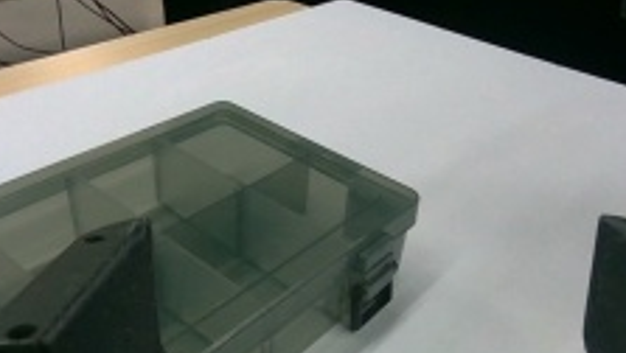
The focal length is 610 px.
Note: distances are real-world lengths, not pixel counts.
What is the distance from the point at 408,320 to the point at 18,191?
18.1 cm

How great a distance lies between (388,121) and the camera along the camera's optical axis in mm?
442

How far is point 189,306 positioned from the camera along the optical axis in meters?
0.251

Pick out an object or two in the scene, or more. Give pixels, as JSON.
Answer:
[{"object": "box", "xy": [214, 264]}]

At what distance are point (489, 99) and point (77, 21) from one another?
86.32 inches

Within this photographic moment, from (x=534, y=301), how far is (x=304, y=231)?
0.121m

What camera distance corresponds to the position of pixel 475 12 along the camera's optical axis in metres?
1.078

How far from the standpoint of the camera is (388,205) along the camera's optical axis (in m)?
0.281

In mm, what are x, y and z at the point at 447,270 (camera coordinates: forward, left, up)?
(304, -68, -48)

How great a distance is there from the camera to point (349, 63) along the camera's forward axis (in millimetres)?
535

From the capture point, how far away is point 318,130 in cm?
42.4

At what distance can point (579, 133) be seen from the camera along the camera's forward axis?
448 millimetres

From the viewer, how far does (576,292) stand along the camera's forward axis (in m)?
0.297

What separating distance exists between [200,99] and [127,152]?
0.159m

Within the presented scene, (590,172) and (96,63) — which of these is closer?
(590,172)

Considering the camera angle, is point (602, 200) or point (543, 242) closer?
point (543, 242)

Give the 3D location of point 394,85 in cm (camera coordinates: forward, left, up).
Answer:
(49.9, -6.7, 7.3)

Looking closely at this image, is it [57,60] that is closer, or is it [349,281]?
[349,281]
